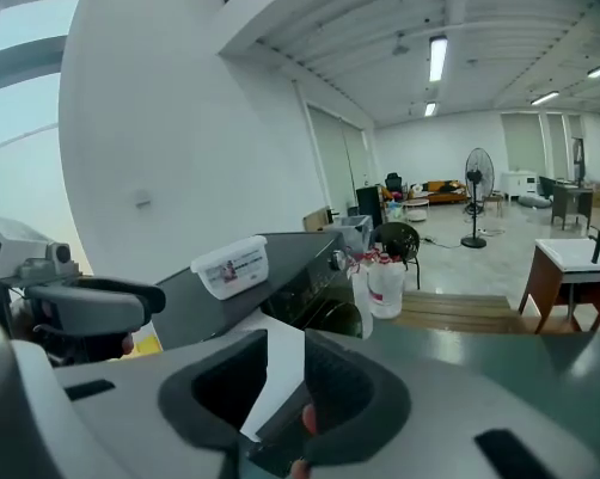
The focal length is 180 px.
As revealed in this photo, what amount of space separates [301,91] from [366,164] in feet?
9.88

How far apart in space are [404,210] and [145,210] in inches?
179.84

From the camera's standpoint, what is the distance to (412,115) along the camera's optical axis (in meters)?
3.69

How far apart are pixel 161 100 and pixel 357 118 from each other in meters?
4.16

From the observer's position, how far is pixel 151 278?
0.77m

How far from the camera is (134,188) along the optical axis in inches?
27.63

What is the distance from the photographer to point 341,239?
23.79 inches

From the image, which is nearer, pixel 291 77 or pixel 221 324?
pixel 221 324

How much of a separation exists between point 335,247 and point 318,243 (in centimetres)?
5.5

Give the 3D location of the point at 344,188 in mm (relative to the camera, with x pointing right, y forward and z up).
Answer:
(838, 3263, 955)

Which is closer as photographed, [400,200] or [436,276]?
[436,276]

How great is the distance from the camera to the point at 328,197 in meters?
2.28

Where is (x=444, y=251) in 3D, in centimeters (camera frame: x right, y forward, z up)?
(207.5, 223.9, -16.0)

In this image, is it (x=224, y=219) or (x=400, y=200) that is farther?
(x=400, y=200)

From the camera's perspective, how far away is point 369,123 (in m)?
4.32

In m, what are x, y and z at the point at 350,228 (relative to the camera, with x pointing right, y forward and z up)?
(0.518, 1.810, 0.110)

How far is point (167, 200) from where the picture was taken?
0.85 meters

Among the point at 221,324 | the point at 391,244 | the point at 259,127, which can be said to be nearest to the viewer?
the point at 221,324

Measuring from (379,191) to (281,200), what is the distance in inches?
83.22

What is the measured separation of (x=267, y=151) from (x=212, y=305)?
147.1cm

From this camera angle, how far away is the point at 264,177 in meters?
1.46

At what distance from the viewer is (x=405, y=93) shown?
2729mm

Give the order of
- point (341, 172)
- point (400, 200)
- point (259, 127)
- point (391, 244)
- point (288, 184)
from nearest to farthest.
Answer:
point (259, 127), point (288, 184), point (391, 244), point (341, 172), point (400, 200)
